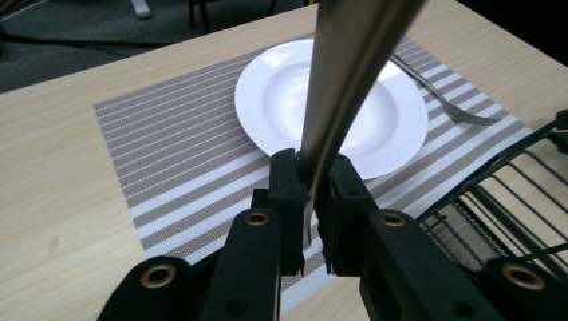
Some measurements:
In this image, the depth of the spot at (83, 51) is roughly 51.8 in.
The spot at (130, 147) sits 12.1 in from the camera.
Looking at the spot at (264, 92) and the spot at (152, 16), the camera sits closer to the spot at (264, 92).
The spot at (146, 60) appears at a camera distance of 15.2 in.
